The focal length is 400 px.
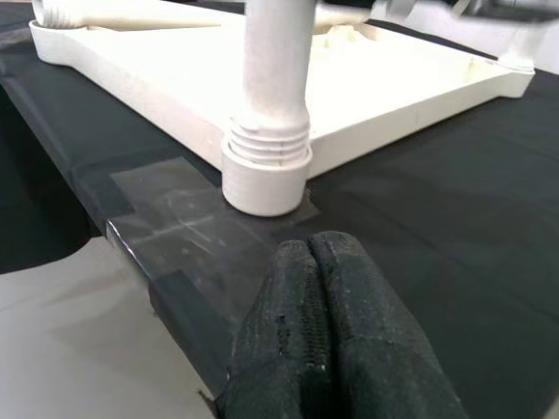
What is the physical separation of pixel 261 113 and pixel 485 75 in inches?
16.57

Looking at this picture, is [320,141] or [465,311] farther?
[320,141]

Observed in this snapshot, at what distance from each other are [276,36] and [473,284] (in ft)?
0.510

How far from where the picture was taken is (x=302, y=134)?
0.673 feet

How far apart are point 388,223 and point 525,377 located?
104 millimetres

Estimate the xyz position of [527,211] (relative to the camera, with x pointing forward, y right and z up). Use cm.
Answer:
(26.2, 17.2, -0.2)

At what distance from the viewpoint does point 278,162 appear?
207 mm

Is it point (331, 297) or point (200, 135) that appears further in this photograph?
point (200, 135)

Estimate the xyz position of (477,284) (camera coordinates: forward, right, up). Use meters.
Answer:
(0.196, 0.102, -0.039)

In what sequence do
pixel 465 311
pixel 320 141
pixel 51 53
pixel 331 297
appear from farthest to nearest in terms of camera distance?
pixel 51 53 → pixel 320 141 → pixel 465 311 → pixel 331 297

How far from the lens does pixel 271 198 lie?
21.7 cm

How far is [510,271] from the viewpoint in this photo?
206 mm

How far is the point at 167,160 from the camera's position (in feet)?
0.874

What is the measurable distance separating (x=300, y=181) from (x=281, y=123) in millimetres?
38

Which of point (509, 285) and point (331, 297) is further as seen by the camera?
point (509, 285)

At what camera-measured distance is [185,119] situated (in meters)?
0.262

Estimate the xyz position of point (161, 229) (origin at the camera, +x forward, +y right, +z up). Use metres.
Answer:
(0.212, -0.063, -0.011)

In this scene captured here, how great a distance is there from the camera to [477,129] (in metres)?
0.381

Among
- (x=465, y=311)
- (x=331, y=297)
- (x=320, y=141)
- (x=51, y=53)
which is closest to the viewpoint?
(x=331, y=297)

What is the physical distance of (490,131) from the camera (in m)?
0.381

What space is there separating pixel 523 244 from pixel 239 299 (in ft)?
0.574

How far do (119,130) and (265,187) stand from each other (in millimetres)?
148

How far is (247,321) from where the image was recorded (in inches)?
2.71
